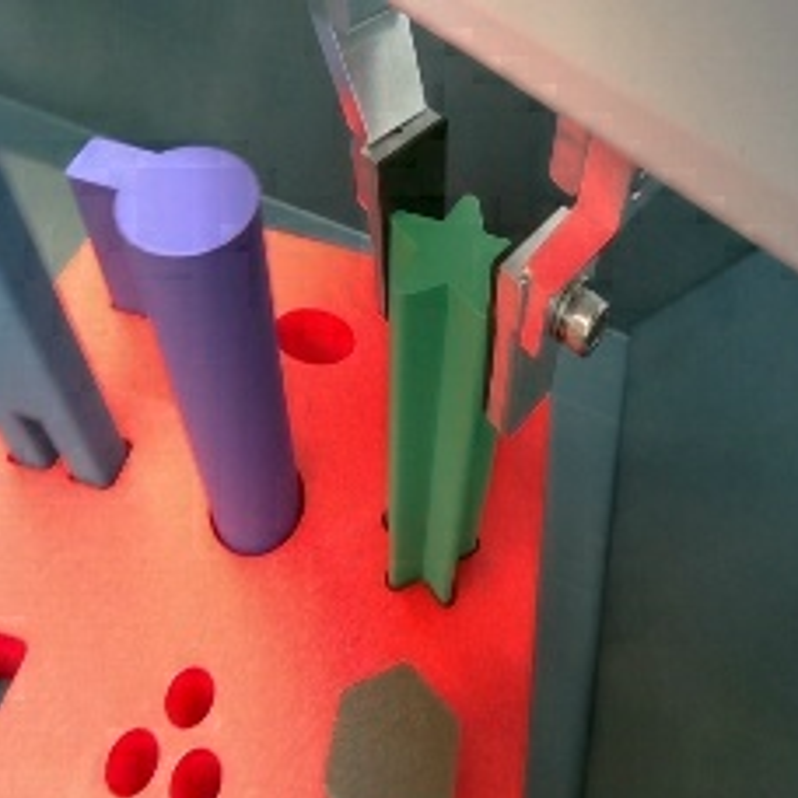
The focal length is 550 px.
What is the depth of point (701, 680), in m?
0.205
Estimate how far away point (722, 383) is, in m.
0.269
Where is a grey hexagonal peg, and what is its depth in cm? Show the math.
Pixel: (383, 761)
Opposite edges: (327, 780), (456, 780)
Size in pixels = 456 − 327 = 129 px
Real size ≈ 3.0 cm
Depth = focal length × real size / size in pixels = 550 × 3.0 / 129 = 12.8 cm
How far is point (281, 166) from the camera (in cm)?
35.5
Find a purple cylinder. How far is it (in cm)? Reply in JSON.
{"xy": [215, 334], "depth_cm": 14.0}
